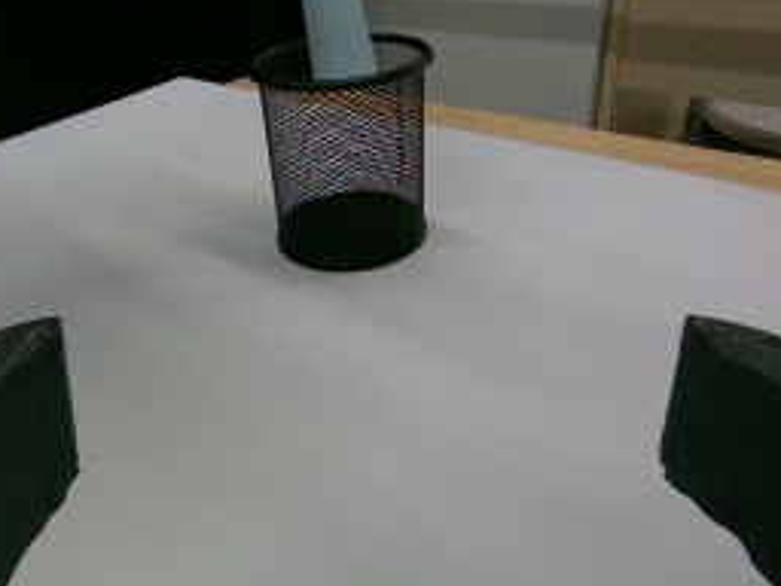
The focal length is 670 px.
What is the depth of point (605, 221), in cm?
35.5
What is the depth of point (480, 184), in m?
0.41
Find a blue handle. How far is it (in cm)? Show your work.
Location: (334, 4)
Endpoints: (302, 11), (362, 1)
Span in pixels = sqrt((362 - 302)^2 + (11 - 1)^2) = 61 px
True span: about 2.9 cm
Depth = focal length * true span / span in pixels = 670 * 2.9 / 61 = 31.9 cm
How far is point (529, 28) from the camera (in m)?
1.44
